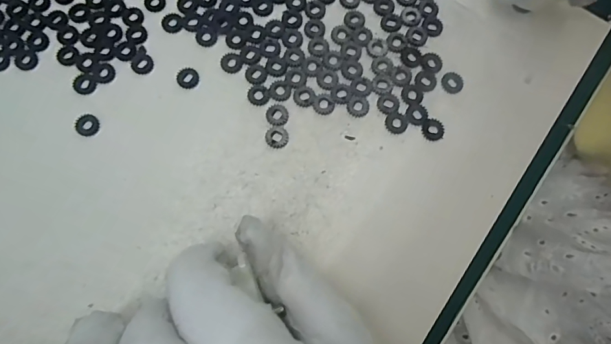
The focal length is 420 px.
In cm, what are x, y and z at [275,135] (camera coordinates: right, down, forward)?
(-1.4, -1.7, 19.7)

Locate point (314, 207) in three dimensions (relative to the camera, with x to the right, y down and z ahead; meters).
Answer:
(0.004, 0.016, 0.189)

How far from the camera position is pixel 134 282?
0.591ft

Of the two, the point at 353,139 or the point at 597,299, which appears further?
the point at 597,299

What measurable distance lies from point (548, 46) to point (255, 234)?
176mm

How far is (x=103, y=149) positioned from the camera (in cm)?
19.7

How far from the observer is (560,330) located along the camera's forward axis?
0.270 meters

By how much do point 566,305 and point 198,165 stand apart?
25.0cm

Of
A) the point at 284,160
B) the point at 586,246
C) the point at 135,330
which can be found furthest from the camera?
the point at 586,246

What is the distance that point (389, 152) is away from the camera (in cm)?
19.6

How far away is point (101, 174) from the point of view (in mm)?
195

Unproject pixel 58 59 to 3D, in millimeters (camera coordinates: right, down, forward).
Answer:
(-120, -55, 204)

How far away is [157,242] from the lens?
0.607ft

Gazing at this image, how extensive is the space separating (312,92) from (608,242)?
0.193m

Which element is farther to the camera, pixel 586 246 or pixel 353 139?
pixel 586 246

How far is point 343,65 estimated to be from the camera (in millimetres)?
207

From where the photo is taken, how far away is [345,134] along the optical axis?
19.9 centimetres

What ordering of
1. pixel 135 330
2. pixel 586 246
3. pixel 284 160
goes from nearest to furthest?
pixel 135 330 < pixel 284 160 < pixel 586 246

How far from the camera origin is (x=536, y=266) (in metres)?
0.275

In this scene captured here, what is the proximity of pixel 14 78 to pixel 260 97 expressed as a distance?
11.9cm

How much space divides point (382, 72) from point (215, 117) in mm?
84

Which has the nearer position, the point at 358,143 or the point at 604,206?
the point at 358,143

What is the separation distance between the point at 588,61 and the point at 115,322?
0.809 ft
